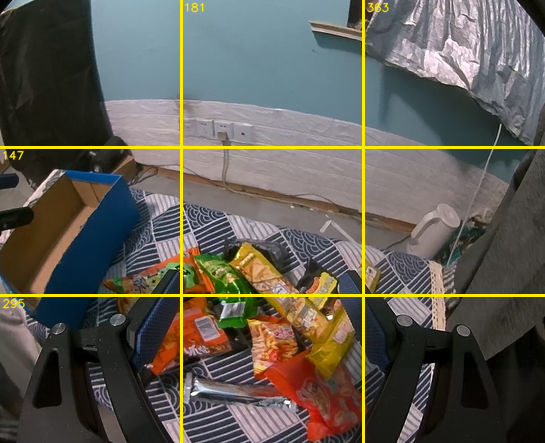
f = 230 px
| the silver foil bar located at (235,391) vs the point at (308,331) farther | The point at (308,331) |
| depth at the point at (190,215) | 43.5 cm |
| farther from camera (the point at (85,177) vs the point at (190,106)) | The point at (190,106) |
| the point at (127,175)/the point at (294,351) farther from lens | The point at (127,175) |
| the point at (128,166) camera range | 101.9 cm |
